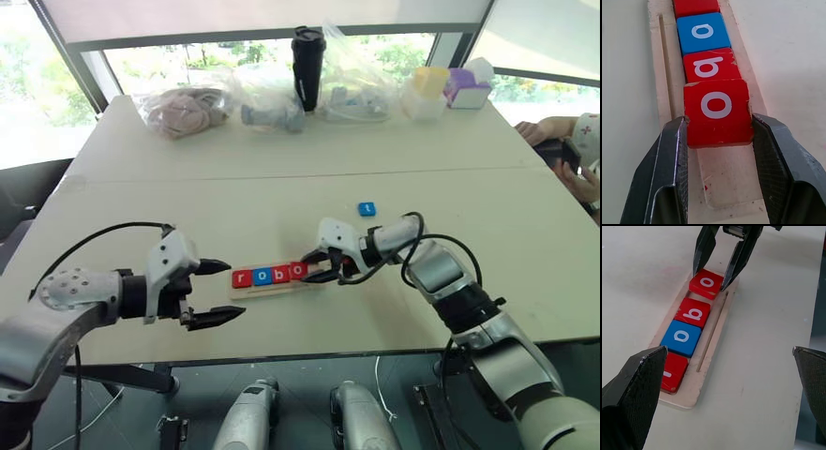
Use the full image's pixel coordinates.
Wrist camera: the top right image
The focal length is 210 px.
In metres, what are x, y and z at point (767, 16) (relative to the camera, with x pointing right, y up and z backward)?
(0.038, 0.070, -0.156)

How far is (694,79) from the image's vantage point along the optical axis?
0.119 m

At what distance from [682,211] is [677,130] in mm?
30

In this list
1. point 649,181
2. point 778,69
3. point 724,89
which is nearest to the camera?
point 649,181

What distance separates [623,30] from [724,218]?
0.452 feet

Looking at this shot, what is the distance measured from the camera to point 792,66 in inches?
5.42

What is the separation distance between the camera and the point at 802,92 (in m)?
0.130

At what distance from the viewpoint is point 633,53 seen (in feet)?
0.459

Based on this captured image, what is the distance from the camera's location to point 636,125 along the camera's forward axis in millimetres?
119

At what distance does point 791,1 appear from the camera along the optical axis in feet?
0.532

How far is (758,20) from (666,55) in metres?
0.071

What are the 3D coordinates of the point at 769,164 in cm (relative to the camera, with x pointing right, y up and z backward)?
(1.9, -1.8, -7.4)

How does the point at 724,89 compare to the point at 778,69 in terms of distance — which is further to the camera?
the point at 778,69

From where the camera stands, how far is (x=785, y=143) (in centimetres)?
7.0

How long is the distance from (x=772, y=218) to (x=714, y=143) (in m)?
0.035

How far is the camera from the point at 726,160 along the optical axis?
0.109m

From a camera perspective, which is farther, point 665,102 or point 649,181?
point 665,102
